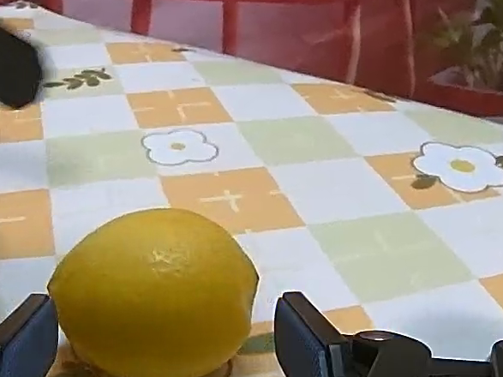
the big yellow lemon at (150, 293) width	6 centimeters.
estimated depth of the big yellow lemon at (150, 293)	17 centimeters.
